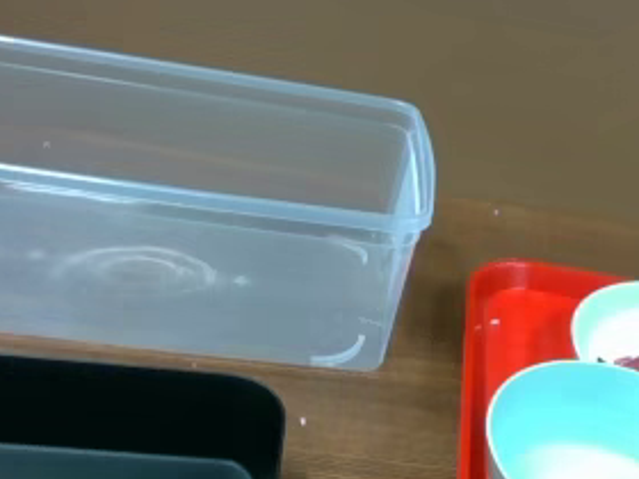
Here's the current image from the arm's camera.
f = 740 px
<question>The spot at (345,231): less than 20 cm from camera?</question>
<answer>No.</answer>
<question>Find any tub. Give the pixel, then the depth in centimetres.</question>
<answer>(87,213), 35 cm</answer>
